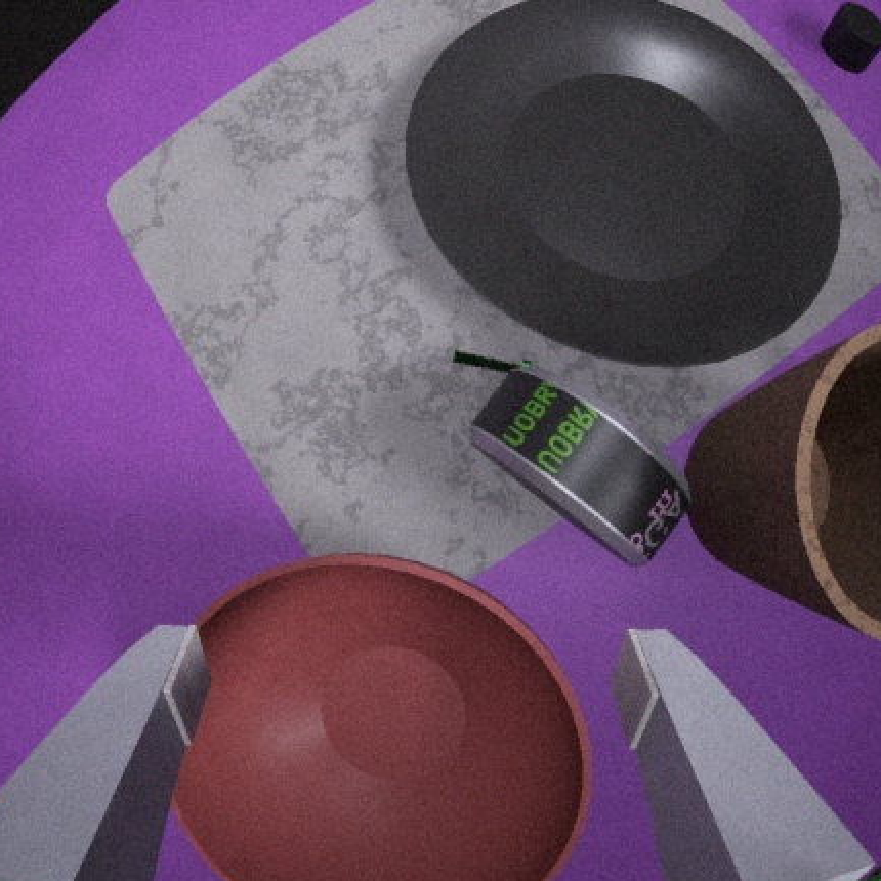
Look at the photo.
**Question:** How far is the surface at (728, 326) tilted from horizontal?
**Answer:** 29°.

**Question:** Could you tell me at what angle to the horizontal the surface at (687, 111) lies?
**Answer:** 1°.

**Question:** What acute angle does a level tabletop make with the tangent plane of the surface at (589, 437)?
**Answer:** 8°.

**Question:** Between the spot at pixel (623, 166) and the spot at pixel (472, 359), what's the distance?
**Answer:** 127 mm.

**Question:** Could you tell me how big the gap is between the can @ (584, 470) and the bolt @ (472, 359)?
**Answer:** 12 mm.

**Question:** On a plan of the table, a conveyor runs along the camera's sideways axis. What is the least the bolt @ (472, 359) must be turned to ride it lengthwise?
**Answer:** 13°.

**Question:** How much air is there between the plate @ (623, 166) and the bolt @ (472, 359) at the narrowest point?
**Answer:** 18 mm.

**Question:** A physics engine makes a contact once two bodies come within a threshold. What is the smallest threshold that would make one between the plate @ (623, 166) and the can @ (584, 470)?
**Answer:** 20 mm.

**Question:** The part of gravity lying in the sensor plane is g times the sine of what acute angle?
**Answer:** 8°.

